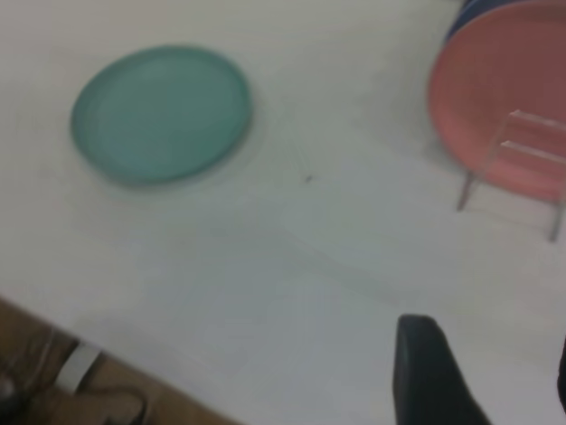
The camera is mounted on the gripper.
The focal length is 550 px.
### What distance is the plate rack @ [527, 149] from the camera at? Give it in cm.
approx. 52.0 centimetres

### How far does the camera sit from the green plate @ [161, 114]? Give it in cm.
approx. 63.9 centimetres

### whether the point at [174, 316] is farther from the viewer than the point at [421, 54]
no

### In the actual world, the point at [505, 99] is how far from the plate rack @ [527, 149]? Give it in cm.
approx. 5.9 centimetres

